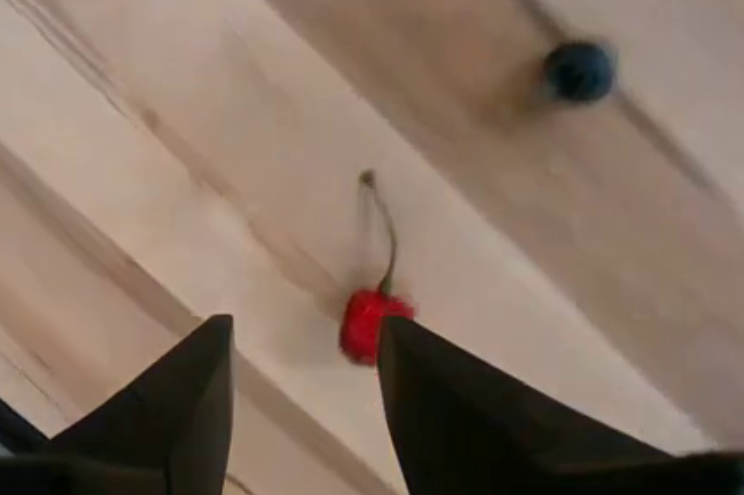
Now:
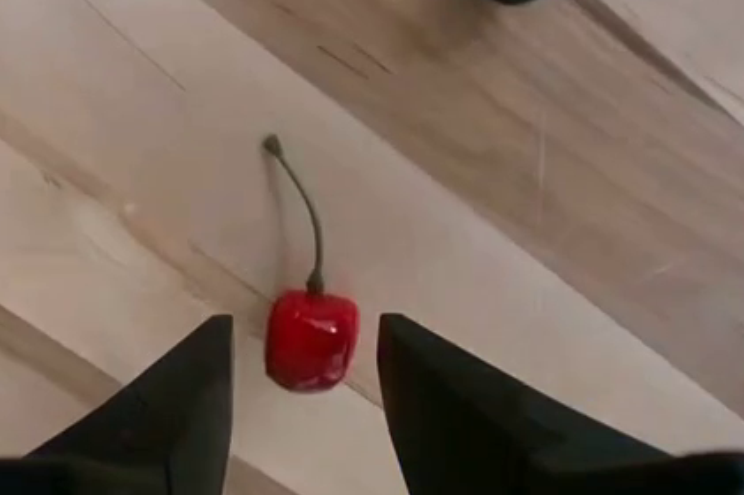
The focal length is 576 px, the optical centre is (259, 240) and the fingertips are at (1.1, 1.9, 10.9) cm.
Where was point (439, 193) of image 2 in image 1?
[491, 233]
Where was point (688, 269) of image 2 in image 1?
[681, 317]
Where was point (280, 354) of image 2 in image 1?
[351, 334]
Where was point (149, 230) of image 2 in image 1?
[263, 227]
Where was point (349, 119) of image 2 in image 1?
[429, 168]
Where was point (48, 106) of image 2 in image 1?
[203, 126]
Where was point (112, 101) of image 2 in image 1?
[252, 129]
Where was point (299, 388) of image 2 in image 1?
[363, 361]
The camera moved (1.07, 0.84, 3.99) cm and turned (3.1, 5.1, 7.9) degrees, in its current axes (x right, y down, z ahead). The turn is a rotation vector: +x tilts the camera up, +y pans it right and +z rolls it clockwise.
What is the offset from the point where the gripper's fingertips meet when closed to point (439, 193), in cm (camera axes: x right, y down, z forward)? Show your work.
Same point in image 1: (491, 233)
Lens distortion: small
Corrected for the turn = (491, 233) rotated by (-3.1, -5.1, -7.9) degrees = (432, 236)
Parallax in y = 236 − 193 = 43 px
Pixels from centre = 236 − 240 = -4 px
Depth = (focal length × move down − pixels from centre × move ahead) ÷ parallax = (576 × 0.84 − (-4) × 3.99) ÷ 43 = (483.84 − (-15.96)) ÷ 43 = 499.8 ÷ 43 = 11.6 cm
Right of the camera = (x − centre x) × depth ÷ focal length = (439 − 259) × 11.6 ÷ 576 = 3.6 cm
Down from the camera = (y − centre y) × depth ÷ focal length = (193 − 240) × 11.6 ÷ 576 = -0.9 cm
From the fingertips = (right, down, depth) − fingertips = (3.6, -0.9, 11.6) − (1.1, 1.9, 10.9) = (2.5, -2.8, 0.7) cm
Between the fingers? no
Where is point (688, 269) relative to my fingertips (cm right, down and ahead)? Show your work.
Same point in image 1: (681, 317)
Lens distortion: small
Corrected for the turn = (681, 317) rotated by (-3.1, -5.1, -7.9) degrees = (617, 291)
Parallax in x = 617 − 688 = -71 px
Pixels from centre = 617 − 259 = 358 px
Depth = (focal length × move right − pixels from centre × move ahead) ÷ parallax = (576 × 1.07 − 358 × 3.99) ÷ (-71) = (616.32 − 1428.42) ÷ (-71) = -812.1 ÷ (-71) = 11.4 cm
Right of the camera = (x − centre x) × depth ÷ focal length = (688 − 259) × 11.4 ÷ 576 = 8.5 cm
Down from the camera = (y − centre y) × depth ÷ focal length = (269 − 240) × 11.4 ÷ 576 = 0.6 cm
From the fingertips = (right, down, depth) − fingertips = (8.5, 0.6, 11.4) − (1.1, 1.9, 10.9) = (7.4, -1.3, 0.5) cm
Between the fingers? no
